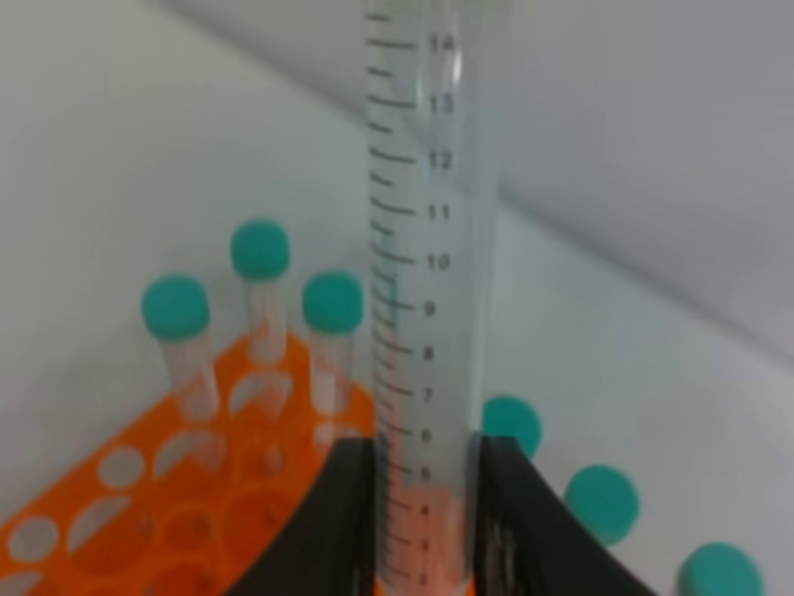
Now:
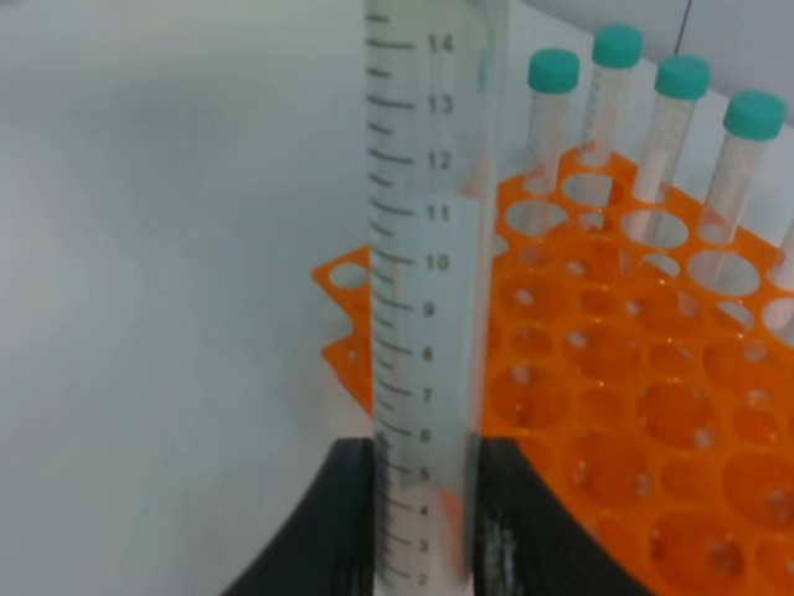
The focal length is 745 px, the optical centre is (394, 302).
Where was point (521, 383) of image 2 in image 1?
out of view
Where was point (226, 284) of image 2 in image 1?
out of view
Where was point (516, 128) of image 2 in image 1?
[208, 241]
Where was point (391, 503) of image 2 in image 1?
moved
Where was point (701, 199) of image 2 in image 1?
hidden
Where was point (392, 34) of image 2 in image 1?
moved
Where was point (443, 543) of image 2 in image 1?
moved
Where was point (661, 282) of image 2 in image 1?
hidden
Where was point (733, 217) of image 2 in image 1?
hidden
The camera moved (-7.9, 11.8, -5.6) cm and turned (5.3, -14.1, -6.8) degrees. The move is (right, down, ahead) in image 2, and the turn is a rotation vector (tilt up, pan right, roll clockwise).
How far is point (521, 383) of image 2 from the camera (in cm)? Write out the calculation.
Same point in image 1: out of view, so can't triangulate
Depth ≈ 30.0 cm
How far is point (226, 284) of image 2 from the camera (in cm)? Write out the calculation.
Same point in image 1: out of view, so can't triangulate
Depth ≈ 39.4 cm
